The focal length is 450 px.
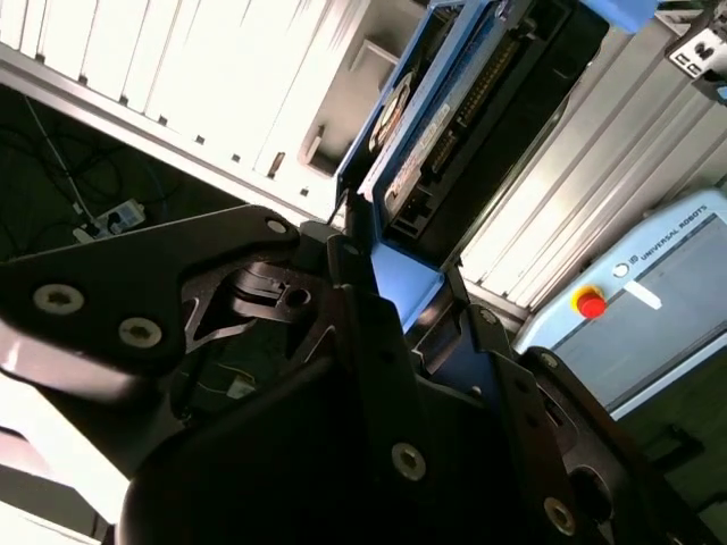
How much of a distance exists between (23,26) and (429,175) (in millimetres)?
476

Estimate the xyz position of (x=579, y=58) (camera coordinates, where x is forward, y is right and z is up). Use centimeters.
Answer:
(10.7, 5.3, 5.1)

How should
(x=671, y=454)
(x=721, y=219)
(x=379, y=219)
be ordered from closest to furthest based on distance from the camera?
(x=379, y=219) → (x=721, y=219) → (x=671, y=454)

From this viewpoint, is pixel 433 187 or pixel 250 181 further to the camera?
pixel 250 181

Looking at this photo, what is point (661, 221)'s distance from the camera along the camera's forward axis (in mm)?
477

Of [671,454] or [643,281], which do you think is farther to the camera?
[671,454]

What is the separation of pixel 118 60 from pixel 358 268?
1.429ft

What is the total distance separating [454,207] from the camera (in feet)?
0.41

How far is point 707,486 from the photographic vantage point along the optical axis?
2.06 m

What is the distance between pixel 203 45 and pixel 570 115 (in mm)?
368

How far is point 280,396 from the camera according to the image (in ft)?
0.24

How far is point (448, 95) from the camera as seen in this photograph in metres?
0.13

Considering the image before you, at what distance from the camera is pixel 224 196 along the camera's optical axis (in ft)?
4.47

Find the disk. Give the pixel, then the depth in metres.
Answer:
(454, 108), 0.119 metres

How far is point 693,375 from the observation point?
172.3cm

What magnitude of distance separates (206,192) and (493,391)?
4.527 ft

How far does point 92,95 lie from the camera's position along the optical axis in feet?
1.43

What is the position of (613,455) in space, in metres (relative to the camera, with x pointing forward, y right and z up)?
(0.095, 0.054, -0.040)
